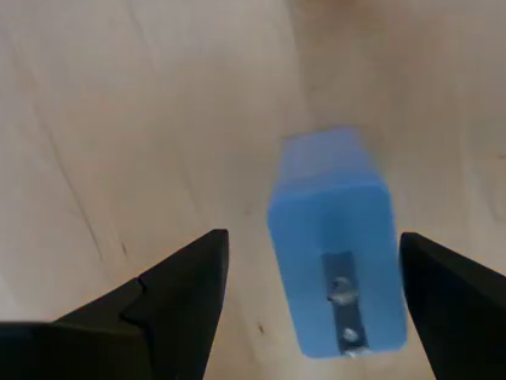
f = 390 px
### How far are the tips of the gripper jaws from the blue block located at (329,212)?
17 mm.

